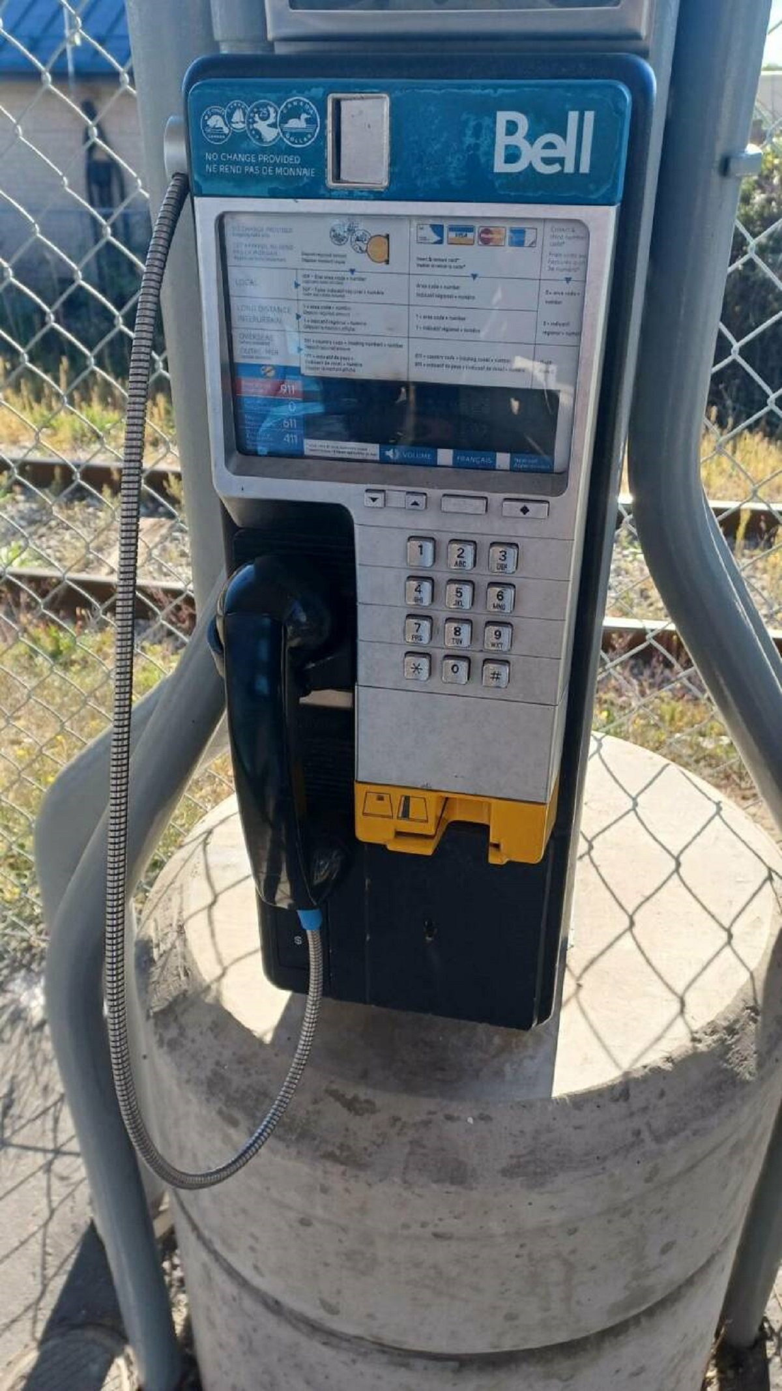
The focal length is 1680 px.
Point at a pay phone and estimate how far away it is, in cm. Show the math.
Pixel: (415, 491)
Endpoints: (408, 1006), (415, 60)
Apparent span = √((415 − 408)² + (1006 − 60)²) = 946 px
Physical span ≈ 49.9 cm
Depth = focal length × physical span ÷ apparent span = 1680 × 49.9 ÷ 946 = 88.6 cm
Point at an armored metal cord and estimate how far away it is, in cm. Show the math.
Pixel: (120, 759)
Endpoints: (176, 174), (189, 1182)
Apparent span = √((189 − 176)² + (1182 − 174)²) = 1008 px
Physical span ≈ 58.9 cm
Depth = focal length × physical span ÷ apparent span = 1680 × 58.9 ÷ 1008 = 98.2 cm
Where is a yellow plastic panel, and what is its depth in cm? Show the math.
Pixel: (443, 808)
Endpoints: (356, 811), (550, 831)
Apparent span = √((550 − 356)² + (831 − 811)²) = 195 px
Physical span ≈ 11.3 cm
Depth = focal length × physical span ÷ apparent span = 1680 × 11.3 ÷ 195 = 97.4 cm
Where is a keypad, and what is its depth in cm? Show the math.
Pixel: (459, 601)
Endpoints: (459, 537), (459, 684)
Apparent span = 684 − 537 = 147 px
Physical span ≈ 7.9 cm
Depth = focal length × physical span ÷ apparent span = 1680 × 7.9 ÷ 147 = 90.3 cm
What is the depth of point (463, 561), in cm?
89.1
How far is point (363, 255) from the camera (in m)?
0.852
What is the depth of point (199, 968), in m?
1.181
